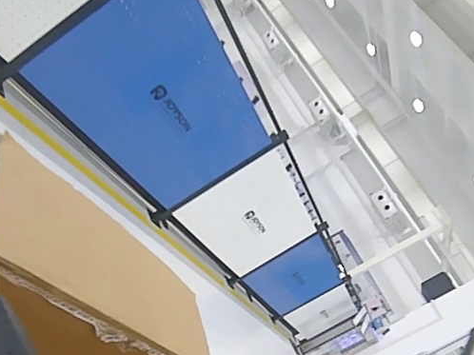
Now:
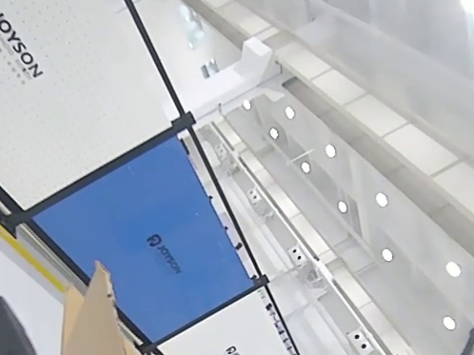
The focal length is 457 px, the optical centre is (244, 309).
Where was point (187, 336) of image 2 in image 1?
[202, 201]
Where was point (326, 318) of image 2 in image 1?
[349, 178]
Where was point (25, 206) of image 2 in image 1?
[8, 56]
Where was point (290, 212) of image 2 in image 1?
[312, 58]
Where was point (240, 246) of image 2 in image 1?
[257, 99]
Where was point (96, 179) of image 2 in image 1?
[85, 20]
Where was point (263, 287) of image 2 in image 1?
[282, 145]
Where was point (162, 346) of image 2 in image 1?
[177, 213]
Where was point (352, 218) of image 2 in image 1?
[381, 62]
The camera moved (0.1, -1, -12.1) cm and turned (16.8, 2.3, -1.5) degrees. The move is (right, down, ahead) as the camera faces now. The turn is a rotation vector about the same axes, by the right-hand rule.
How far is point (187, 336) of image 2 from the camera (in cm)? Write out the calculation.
Same point in image 1: (202, 201)
Lens distortion: small
With the camera's turn undone = (202, 201) rotated by (-16.8, -2.3, 1.5) degrees = (186, 336)
Shift in x = 186 − 187 = -1 px, too small to triangulate
Depth ≈ 362.6 cm
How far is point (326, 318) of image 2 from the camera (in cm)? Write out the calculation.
Same point in image 1: (349, 178)
Lens distortion: small
With the camera's turn undone = (349, 178) rotated by (-16.8, -2.3, 1.5) degrees = (328, 318)
Shift in x = 328 − 326 = 2 px, too small to triangulate
Depth ≈ 766.5 cm
